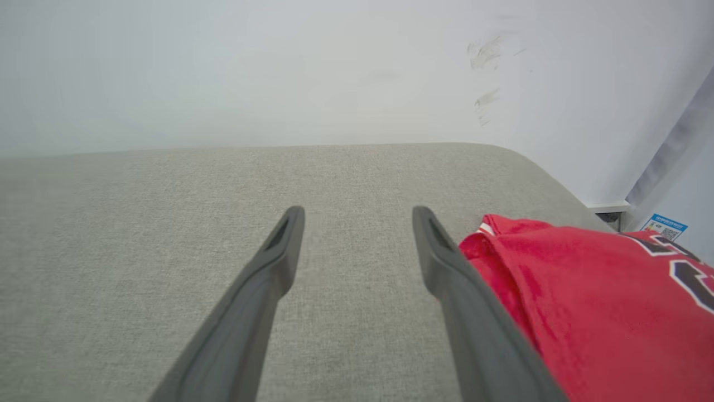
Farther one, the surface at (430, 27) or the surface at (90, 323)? Looking at the surface at (430, 27) and the surface at (90, 323), the one further back is the surface at (430, 27).
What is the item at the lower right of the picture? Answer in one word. jersey
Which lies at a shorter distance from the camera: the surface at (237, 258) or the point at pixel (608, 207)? Between the surface at (237, 258) and the point at pixel (608, 207), the one more in the foreground is the surface at (237, 258).
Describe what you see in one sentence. My two grey gripper fingers reach over a grey surface with a rounded corner, with a red garment with black and white markings on the right and a scuffed white wall behind.
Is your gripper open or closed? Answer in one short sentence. My gripper is open.
